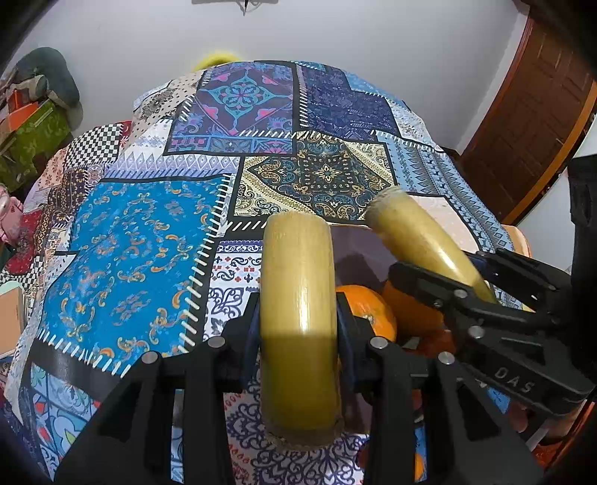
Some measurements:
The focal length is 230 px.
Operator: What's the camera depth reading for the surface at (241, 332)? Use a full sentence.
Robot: The z-distance from the camera to the surface at (241, 332) is 8.4 cm.
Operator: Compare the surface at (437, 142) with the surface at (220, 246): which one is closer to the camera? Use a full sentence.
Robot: Of the surface at (437, 142) and the surface at (220, 246), the one in front from the camera's view is the surface at (220, 246).
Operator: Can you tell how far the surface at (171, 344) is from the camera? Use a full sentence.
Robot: From where the picture was taken, the surface at (171, 344) is about 14.1 cm away.
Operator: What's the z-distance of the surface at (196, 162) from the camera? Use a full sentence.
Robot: By my estimate, the surface at (196, 162) is 29.0 cm from the camera.
